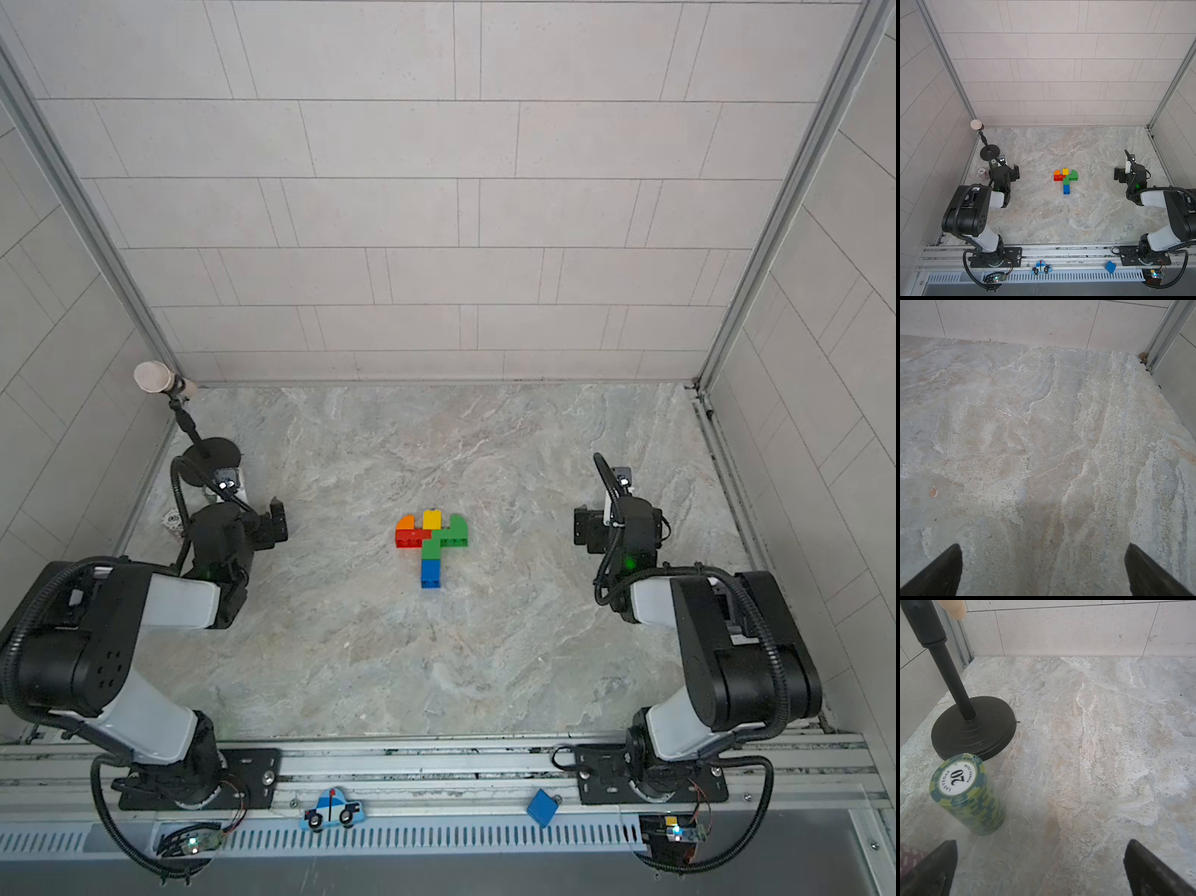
How would the gripper need to translate, in its own coordinates, for its tips to touch the stand near (x=973, y=727) (cm)?
left by 8.7; up by 0.5; forward by 15.2
